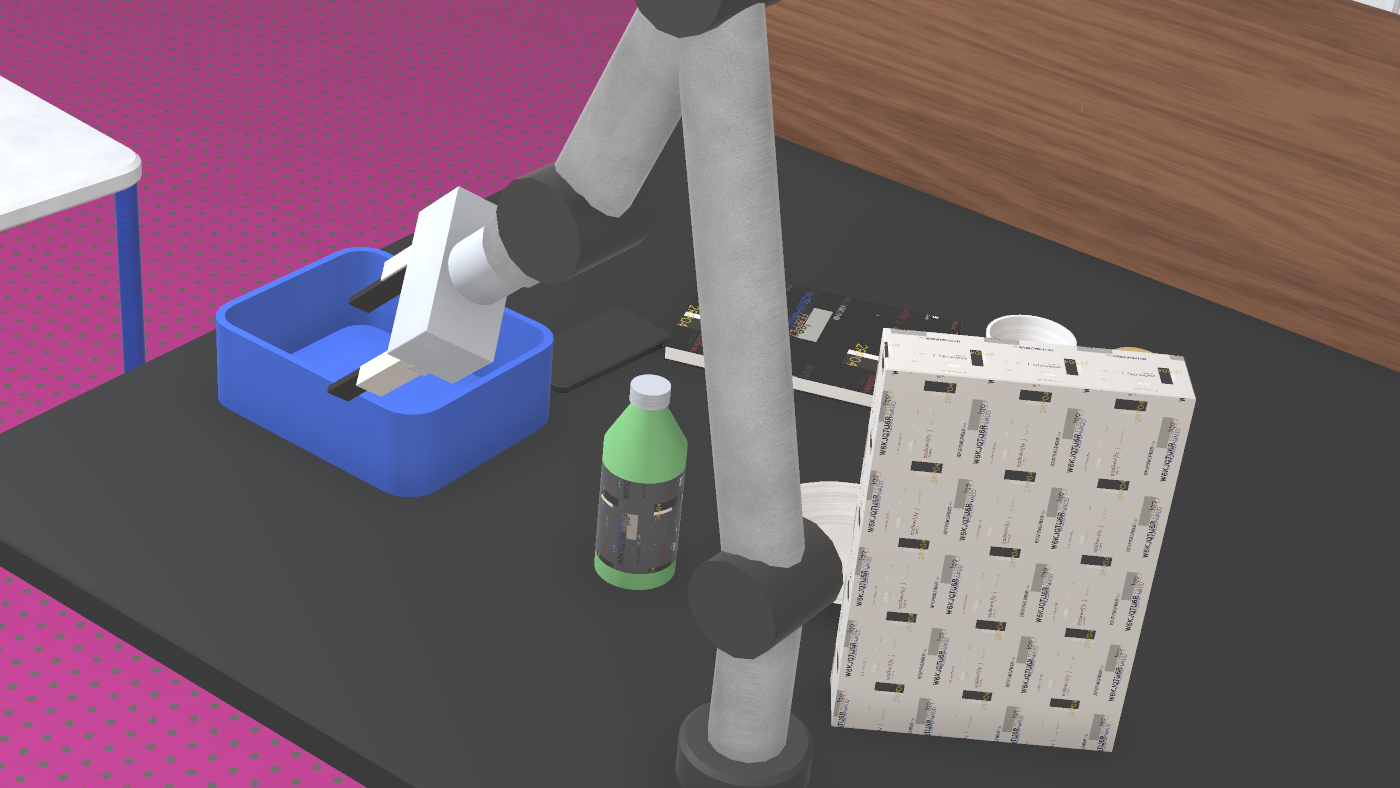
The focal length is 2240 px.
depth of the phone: 2.00 m.
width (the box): 0.21 m.
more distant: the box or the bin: The bin.
